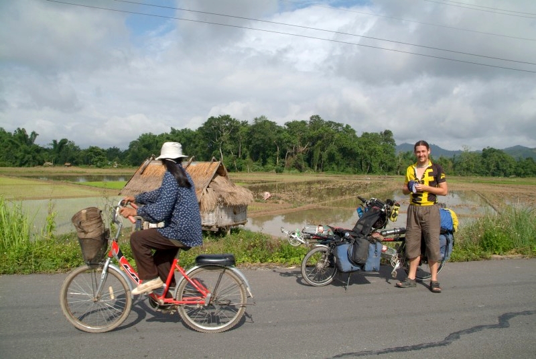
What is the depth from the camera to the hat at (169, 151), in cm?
349.0
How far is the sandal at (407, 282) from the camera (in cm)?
511.7
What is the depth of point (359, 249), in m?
4.715
